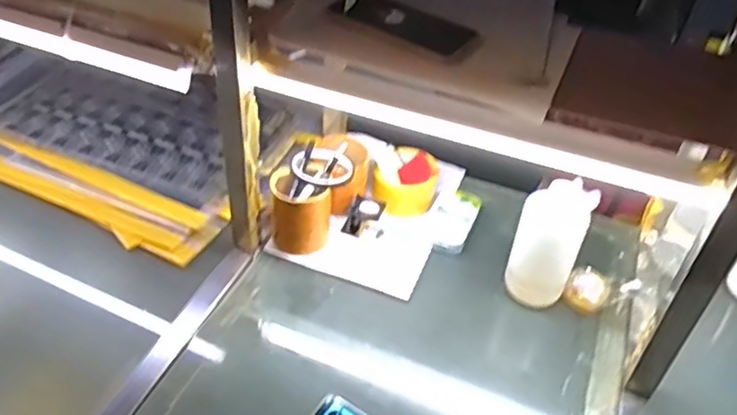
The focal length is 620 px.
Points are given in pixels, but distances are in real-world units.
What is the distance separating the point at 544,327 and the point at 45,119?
0.881 metres

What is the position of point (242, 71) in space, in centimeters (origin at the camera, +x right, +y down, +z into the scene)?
(-13.8, -14.9, 65.9)

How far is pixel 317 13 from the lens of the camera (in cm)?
70.9

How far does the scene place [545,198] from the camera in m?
0.747

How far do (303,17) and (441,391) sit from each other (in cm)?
46.2

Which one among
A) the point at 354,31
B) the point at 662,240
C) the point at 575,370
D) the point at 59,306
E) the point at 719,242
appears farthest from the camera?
the point at 59,306

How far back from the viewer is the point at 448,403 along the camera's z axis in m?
0.731

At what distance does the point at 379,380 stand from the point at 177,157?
50.5cm

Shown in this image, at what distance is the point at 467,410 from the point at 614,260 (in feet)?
1.048

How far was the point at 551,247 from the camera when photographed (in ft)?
2.483

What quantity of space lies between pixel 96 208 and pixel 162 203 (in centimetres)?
10.3

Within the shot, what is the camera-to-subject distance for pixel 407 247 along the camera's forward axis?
887 mm

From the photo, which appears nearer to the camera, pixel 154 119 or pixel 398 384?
pixel 398 384

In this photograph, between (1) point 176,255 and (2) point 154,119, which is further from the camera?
(2) point 154,119

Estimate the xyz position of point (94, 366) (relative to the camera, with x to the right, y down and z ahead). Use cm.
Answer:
(-50.7, 29.1, 113.2)

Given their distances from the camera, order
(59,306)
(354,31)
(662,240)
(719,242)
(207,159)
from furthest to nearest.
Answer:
1. (59,306)
2. (207,159)
3. (662,240)
4. (354,31)
5. (719,242)

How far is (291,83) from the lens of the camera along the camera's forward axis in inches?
26.42

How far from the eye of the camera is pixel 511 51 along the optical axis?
673 mm

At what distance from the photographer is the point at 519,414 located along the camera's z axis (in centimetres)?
73.1

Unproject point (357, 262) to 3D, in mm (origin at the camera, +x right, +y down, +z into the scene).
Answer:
(-17, 76, 882)

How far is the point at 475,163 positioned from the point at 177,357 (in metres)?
0.547

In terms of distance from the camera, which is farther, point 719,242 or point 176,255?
point 176,255

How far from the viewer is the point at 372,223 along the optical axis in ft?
2.952
